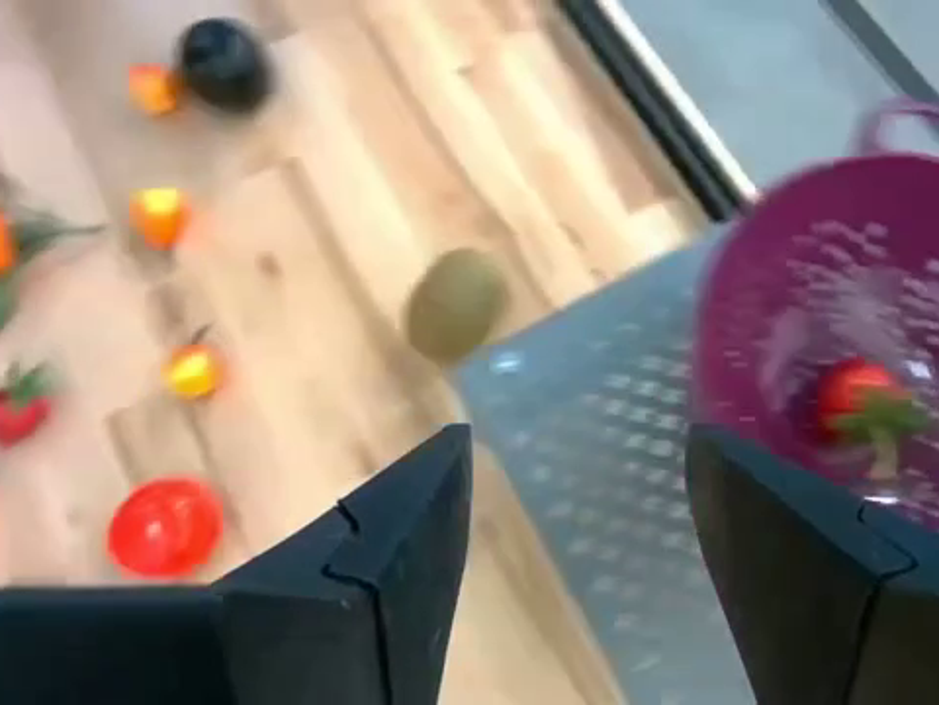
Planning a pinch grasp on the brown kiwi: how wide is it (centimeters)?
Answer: ~5.0 centimeters
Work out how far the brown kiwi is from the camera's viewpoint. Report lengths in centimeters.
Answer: ~36.8 centimeters
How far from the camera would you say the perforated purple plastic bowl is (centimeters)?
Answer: ~24.3 centimeters
